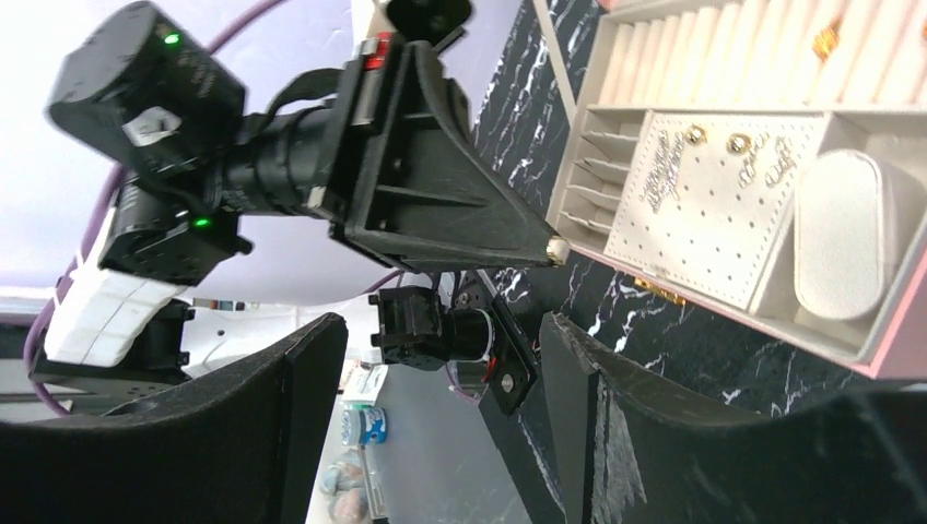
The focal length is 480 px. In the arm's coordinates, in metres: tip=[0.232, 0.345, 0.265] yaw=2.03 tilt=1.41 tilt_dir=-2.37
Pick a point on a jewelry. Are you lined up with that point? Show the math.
Jewelry: at (748, 171)
Going straight down, the gripper lands at: (843, 366)
Gap right in the picture ≈ 0.017 m (measured parallel to the ground, though from here the point appears left of the landing spot)
Gap up in the picture ≈ 0.091 m
Picture right, in the arm's axes = (cos(yaw), sin(yaw)) = (cos(2.03), sin(2.03)) = (-0.443, 0.896)
Picture up, in the arm's axes = (-sin(yaw), cos(yaw)) = (-0.896, -0.443)
Move = gap right × picture right + gap up × picture up = 0.017 × (-0.443, 0.896) + 0.091 × (-0.896, -0.443) = (-0.089, -0.025) m
Goal = tip + move = (0.232, 0.345) + (-0.089, -0.025) = (0.143, 0.320) m
Length of the move = √((-0.089)² + (-0.025)²) = 0.092 m
Lined up (within 0.02 m)? 0.092 ≥ 0.02, so no
